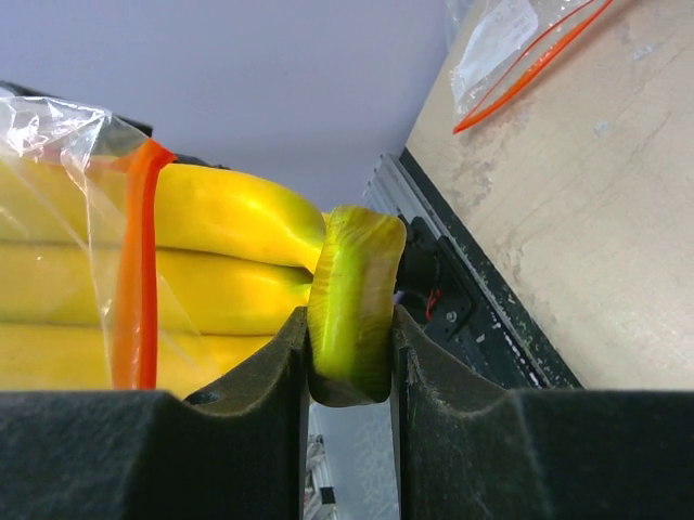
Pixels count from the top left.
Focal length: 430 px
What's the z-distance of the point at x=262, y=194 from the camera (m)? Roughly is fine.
about 0.17 meters
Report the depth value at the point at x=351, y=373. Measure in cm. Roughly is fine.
about 12 centimeters
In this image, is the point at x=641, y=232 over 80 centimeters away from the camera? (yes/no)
no
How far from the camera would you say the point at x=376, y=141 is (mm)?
about 768 millimeters
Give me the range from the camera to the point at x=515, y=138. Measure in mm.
about 501 millimeters
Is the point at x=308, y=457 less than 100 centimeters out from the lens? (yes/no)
yes
